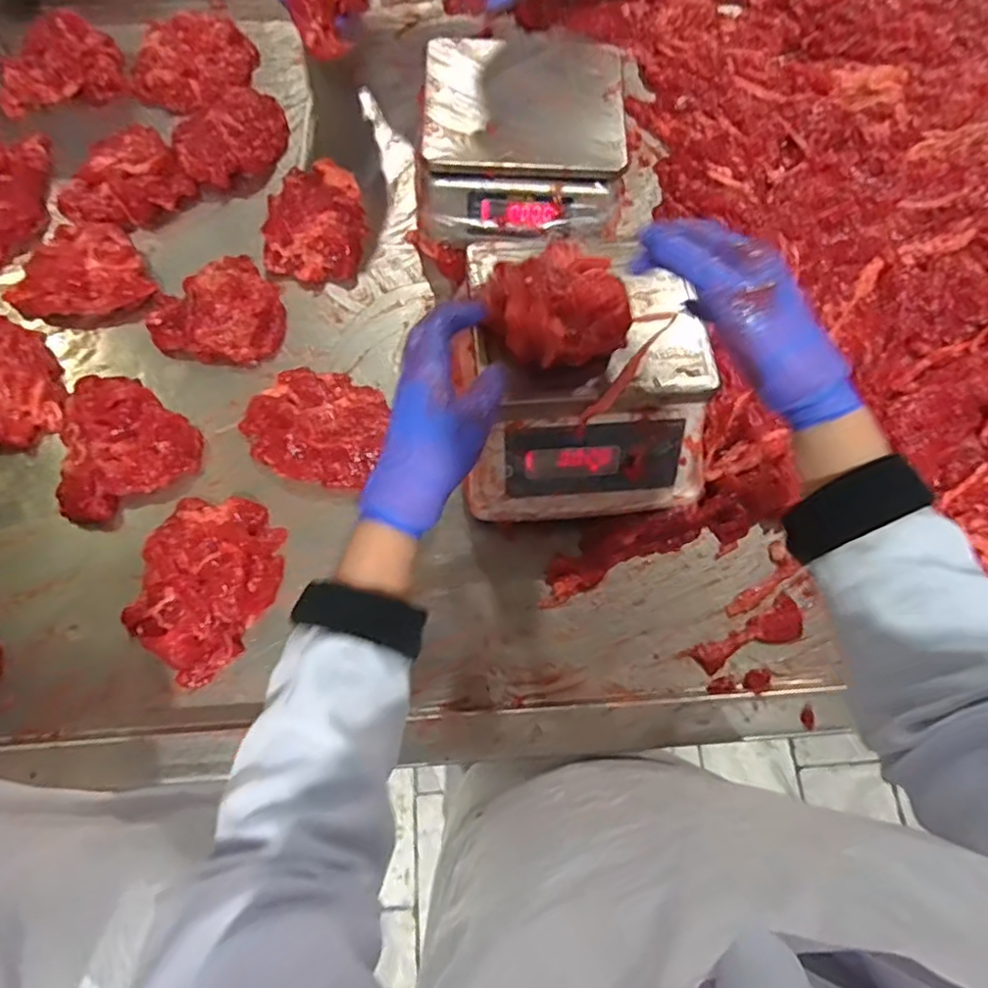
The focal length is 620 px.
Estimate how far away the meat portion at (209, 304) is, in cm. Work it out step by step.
Edges: (145, 320), (286, 319)
Actual span ≈ 15.8 cm
Span in the image = sqrt((286 - 145)^2 + (320 - 319)^2) = 141 px
Depth = focal length * actual span / span in the image = 620 * 15.8 / 141 = 69.5 cm
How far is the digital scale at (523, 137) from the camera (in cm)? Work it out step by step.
Edges: (523, 32), (523, 238)
Actual span ≈ 24.3 cm
Span in the image = 238 - 32 = 206 px
Depth = focal length * actual span / span in the image = 620 * 24.3 / 206 = 73.1 cm
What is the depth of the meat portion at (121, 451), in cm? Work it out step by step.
Edges: (105, 376), (105, 526)
Actual span ≈ 15.3 cm
Span in the image = 526 - 376 = 150 px
Depth = focal length * actual span / span in the image = 620 * 15.3 / 150 = 63.2 cm
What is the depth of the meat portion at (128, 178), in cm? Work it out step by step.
Edges: (67, 219), (171, 148)
Actual span ≈ 15.4 cm
Span in the image = sqrt((171 - 67)^2 + (219 - 148)^2) = 126 px
Depth = focal length * actual span / span in the image = 620 * 15.4 / 126 = 75.8 cm
